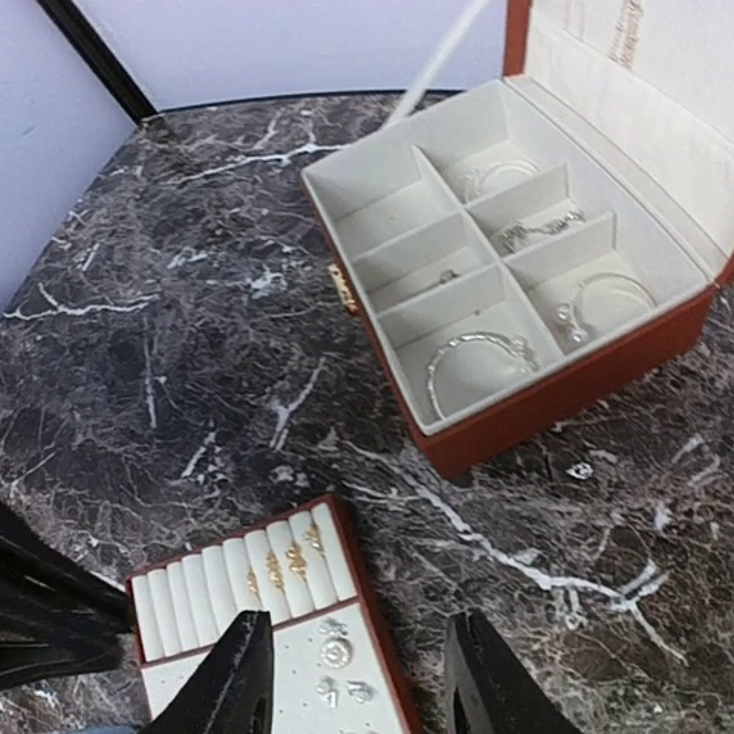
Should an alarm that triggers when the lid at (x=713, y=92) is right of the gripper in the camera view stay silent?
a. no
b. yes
a. no
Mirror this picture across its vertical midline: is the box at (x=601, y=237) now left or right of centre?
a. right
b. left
b. left
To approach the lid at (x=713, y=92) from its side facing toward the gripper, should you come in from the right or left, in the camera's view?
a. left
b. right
a. left
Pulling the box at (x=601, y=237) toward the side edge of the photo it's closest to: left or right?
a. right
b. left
a. right
